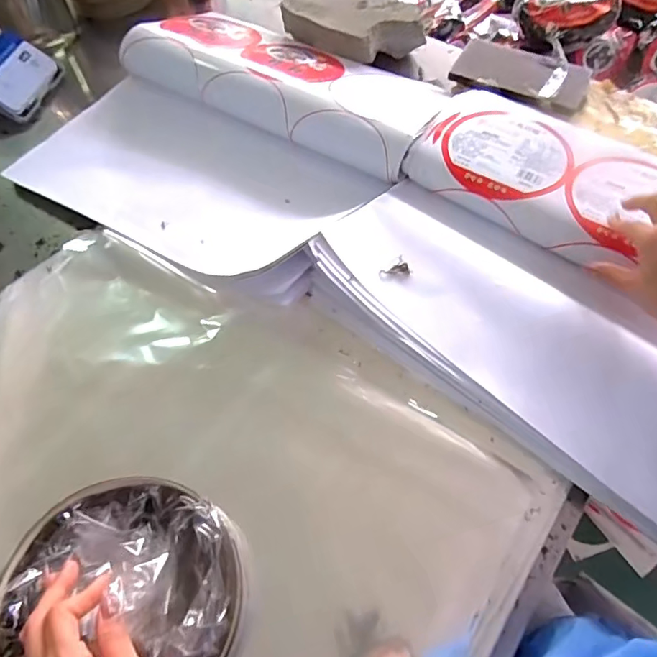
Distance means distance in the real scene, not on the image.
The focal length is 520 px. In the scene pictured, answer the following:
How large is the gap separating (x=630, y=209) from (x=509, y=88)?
266mm

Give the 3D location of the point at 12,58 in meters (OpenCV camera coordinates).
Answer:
(-0.451, -0.386, 0.745)

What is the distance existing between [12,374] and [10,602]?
20.7 centimetres

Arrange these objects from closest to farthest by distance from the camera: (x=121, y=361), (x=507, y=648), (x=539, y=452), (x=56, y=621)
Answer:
(x=56, y=621)
(x=507, y=648)
(x=539, y=452)
(x=121, y=361)

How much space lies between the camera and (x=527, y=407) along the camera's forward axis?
506mm

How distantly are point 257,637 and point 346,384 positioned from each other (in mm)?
230

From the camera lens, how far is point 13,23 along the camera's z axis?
77.4 cm

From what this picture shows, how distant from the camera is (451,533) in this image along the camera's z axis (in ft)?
1.512

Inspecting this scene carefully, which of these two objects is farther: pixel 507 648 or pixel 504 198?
pixel 504 198

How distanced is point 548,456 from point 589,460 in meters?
0.036

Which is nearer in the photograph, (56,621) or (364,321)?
(56,621)

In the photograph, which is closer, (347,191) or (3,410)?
(3,410)

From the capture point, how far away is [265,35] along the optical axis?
801mm

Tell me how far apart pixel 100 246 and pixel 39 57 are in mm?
388

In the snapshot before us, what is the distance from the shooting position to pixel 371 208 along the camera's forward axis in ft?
1.964

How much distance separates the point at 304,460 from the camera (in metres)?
0.493

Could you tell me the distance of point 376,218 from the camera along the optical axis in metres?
0.593

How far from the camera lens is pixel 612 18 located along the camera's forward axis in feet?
2.979

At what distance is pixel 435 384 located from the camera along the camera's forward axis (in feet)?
1.695

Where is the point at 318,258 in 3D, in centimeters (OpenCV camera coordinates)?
(-1.1, -7.4, 54.6)

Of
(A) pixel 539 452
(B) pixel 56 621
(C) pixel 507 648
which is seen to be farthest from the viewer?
(A) pixel 539 452

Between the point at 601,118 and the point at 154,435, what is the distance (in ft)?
2.223

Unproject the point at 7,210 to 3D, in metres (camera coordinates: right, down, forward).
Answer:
(-0.401, -0.147, 0.655)
